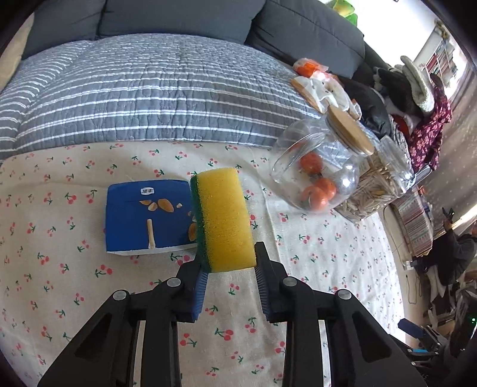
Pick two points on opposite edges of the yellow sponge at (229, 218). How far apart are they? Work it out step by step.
Actual span ~ 2.6 cm
Edges: (197, 224), (248, 216)
Span in the image = sqrt((248 - 197)**2 + (224 - 216)**2) = 52 px
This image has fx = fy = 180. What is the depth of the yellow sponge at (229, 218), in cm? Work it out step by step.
Distance from the camera = focal length * actual span / span in the image = 180 * 2.6 / 52 = 9.0 cm
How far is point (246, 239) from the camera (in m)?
0.088
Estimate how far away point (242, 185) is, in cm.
22.6
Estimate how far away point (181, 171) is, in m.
0.204
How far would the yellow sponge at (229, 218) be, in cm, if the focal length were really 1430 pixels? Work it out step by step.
Distance from the camera = focal length * actual span / span in the image = 1430 * 2.6 / 52 = 71.5 cm
